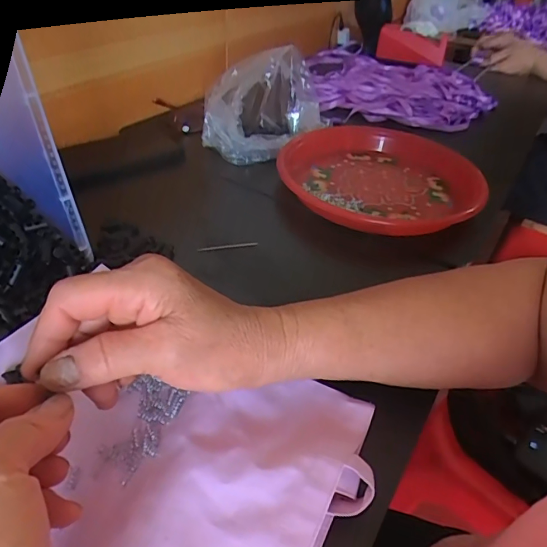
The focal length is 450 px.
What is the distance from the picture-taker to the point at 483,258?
1173 millimetres

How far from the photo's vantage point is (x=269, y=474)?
0.243m

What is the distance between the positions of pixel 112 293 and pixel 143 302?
0.016 metres

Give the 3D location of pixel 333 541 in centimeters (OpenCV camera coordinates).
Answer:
(3.5, 15.8, 26.3)

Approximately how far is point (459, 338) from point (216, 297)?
0.518ft

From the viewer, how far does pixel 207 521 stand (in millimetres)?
226

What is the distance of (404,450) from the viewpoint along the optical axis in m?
0.487

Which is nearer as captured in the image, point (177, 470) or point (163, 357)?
point (163, 357)

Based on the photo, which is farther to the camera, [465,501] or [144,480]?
[465,501]

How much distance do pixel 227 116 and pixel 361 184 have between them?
0.182 m

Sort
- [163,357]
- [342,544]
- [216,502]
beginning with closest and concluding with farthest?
[163,357] → [216,502] → [342,544]

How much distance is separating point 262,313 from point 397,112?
0.567 m

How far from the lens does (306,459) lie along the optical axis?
0.253 m

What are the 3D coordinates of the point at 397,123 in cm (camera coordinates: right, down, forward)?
(19.4, -23.6, 69.7)

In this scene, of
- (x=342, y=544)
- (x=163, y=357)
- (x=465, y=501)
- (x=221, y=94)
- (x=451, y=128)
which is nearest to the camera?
(x=163, y=357)

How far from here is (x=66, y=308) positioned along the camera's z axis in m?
0.216

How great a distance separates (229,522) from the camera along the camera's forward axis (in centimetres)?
22.6

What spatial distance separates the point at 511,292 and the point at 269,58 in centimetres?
38.9

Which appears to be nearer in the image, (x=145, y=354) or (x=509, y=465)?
(x=145, y=354)

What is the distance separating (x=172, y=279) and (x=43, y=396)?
8.5 cm

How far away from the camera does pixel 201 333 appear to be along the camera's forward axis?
21.6 cm

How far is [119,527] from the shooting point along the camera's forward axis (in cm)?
22.4

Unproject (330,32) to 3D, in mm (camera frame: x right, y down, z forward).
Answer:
(129, -548, 1011)
